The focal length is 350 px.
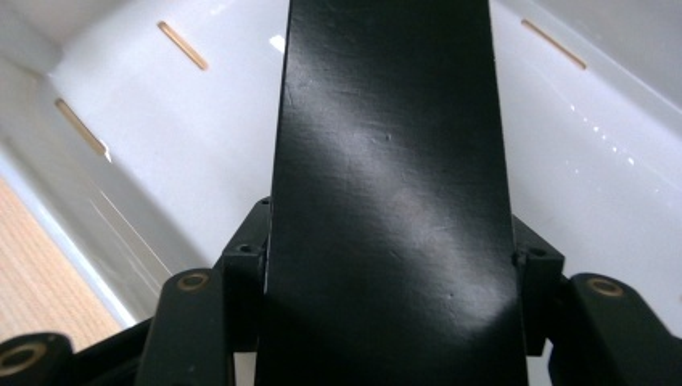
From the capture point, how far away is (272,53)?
157mm

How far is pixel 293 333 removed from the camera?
2.64 inches

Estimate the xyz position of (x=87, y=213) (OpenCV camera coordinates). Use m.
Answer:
(-0.104, 0.008, 0.143)

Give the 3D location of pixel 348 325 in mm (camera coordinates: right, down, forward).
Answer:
(1, 26, 67)

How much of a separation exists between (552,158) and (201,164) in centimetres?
14.5

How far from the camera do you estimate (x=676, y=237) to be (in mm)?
135

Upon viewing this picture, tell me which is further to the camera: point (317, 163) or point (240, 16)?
point (240, 16)

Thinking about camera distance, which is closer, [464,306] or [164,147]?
[464,306]

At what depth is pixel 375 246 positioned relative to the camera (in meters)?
0.071

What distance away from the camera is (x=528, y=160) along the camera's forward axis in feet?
0.470

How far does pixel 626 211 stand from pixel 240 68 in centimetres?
17.1

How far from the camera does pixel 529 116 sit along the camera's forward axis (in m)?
0.148

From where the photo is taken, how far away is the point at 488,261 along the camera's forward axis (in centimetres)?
7.1

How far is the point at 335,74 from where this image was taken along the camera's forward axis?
80mm

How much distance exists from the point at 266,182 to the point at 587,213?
12.9cm

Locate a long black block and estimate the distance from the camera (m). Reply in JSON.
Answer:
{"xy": [390, 161], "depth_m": 0.075}

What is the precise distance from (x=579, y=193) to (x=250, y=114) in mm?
140
